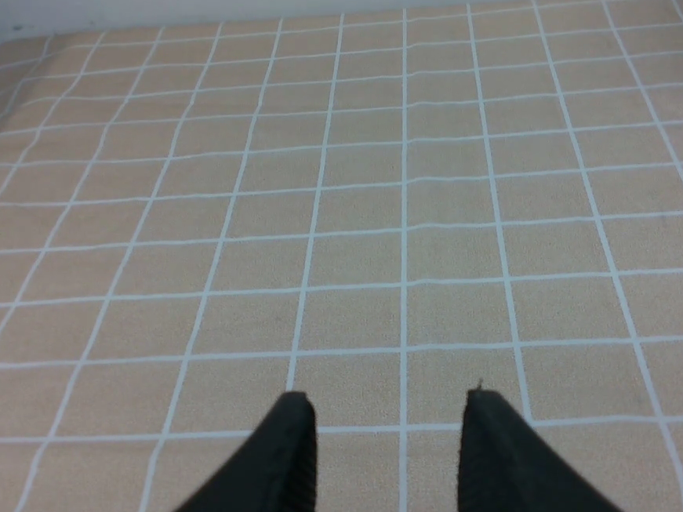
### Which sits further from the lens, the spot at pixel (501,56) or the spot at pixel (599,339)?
The spot at pixel (501,56) is further.

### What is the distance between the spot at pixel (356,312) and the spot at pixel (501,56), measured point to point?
I get 246 mm.

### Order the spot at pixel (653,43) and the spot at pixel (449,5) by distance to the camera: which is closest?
Pretty sure it's the spot at pixel (653,43).

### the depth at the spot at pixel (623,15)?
Maybe 497 mm.

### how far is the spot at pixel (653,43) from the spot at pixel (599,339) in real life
It comes to 264 mm.

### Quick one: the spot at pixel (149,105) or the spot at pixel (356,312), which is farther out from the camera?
That's the spot at pixel (149,105).

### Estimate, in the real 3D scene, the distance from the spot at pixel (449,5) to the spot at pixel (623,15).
That's roughly 128 mm.

